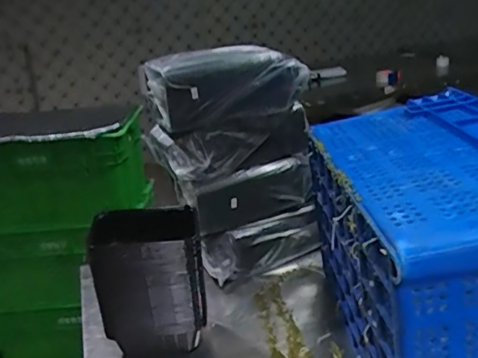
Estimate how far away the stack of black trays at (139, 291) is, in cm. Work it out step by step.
Endpoints: (147, 209), (147, 356)
Real span ≈ 26.5 cm
Span in the image = 356 - 209 = 147 px
Focal length ≈ 510 px
Depth = focal length · real span / span in the image = 510 · 26.5 / 147 = 91.9 cm
